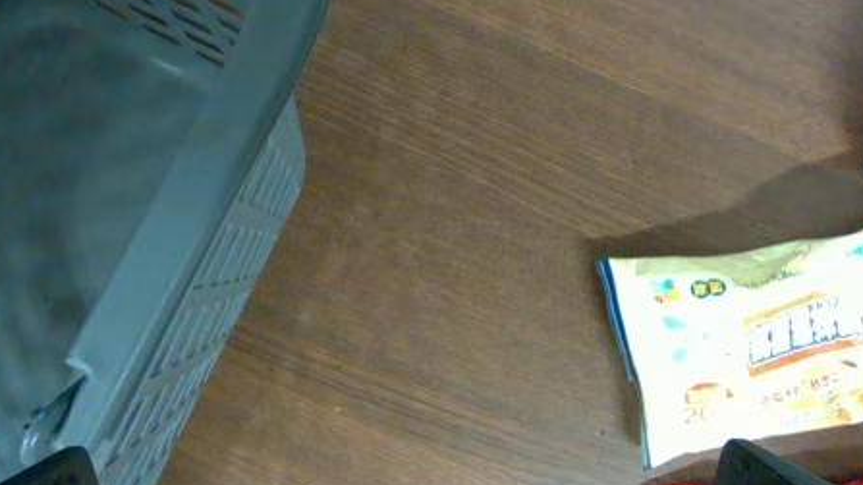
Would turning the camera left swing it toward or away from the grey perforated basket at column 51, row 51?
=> toward
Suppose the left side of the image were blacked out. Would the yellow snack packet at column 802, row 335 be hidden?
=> no
